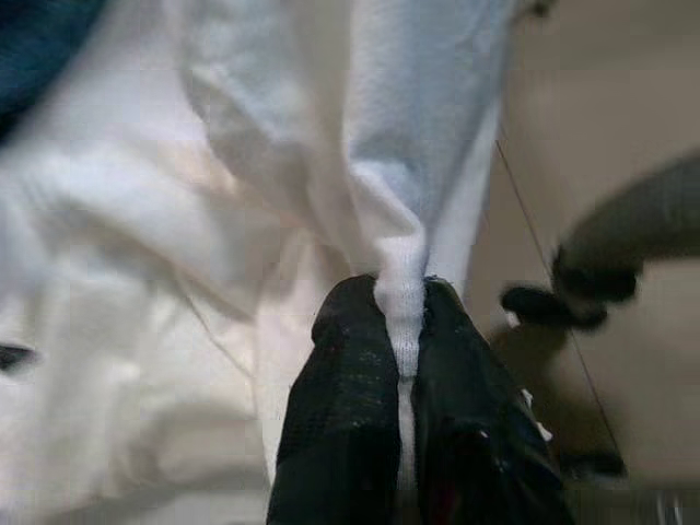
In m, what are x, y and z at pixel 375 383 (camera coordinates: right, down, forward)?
(0.004, 0.017, 0.064)

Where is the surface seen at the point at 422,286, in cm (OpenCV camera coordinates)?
(1.2, 0.3, 7.5)

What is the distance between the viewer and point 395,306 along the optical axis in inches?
2.89

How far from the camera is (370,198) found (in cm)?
7.4

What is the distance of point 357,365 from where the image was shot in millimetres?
65

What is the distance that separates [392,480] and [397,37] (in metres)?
0.067

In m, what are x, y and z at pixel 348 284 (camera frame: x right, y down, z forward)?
(0.000, 0.003, 0.080)

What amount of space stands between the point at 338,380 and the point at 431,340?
0.055 feet

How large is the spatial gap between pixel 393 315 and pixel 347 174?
0.082 feet

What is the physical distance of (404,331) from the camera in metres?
0.073

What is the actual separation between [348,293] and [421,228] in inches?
0.68

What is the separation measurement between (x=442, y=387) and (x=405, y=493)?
20 millimetres

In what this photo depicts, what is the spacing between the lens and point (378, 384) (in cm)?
6.4

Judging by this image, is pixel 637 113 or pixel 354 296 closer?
pixel 354 296

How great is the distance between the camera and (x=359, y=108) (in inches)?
2.73

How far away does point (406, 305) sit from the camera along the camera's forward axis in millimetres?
73

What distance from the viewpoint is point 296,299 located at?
0.125 metres

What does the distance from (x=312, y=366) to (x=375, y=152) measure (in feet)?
0.118

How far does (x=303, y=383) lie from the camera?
0.067 meters

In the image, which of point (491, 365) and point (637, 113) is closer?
point (491, 365)

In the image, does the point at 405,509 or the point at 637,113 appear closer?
the point at 405,509
